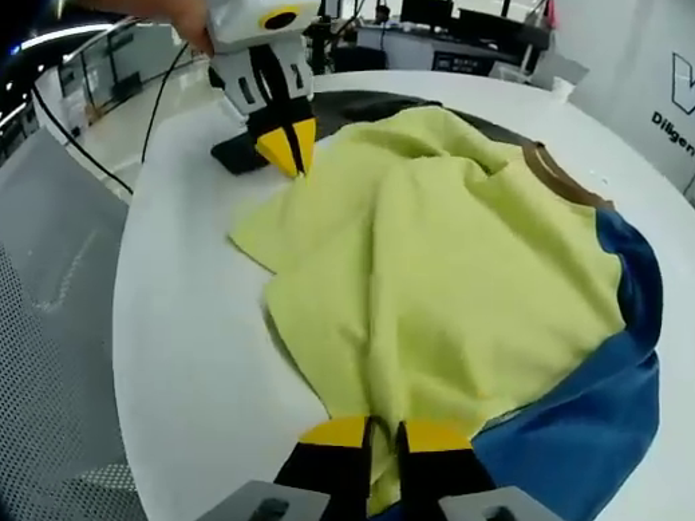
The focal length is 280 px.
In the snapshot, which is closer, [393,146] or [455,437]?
[455,437]

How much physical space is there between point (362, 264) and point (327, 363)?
63 mm

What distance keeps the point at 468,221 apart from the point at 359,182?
93mm

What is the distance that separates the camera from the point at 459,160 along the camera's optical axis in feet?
0.764

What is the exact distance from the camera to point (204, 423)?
113mm

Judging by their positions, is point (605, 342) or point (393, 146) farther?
point (393, 146)

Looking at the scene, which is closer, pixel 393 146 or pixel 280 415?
pixel 280 415

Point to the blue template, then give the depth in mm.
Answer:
[579,435], 86 mm

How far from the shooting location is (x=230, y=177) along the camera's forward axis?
247 millimetres

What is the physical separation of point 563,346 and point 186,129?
1.693ft

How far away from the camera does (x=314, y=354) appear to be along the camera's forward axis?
136 millimetres

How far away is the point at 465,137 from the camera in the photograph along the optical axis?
0.813 feet

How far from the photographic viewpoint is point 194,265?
7.07 inches

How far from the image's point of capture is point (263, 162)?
0.259 meters

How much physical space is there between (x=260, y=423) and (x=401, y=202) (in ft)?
0.538

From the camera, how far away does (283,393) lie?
125mm

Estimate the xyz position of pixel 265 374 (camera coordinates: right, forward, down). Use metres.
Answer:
(-0.043, 0.131, 0.056)

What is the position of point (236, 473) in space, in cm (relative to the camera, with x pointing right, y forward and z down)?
(-5.7, 9.8, 9.7)
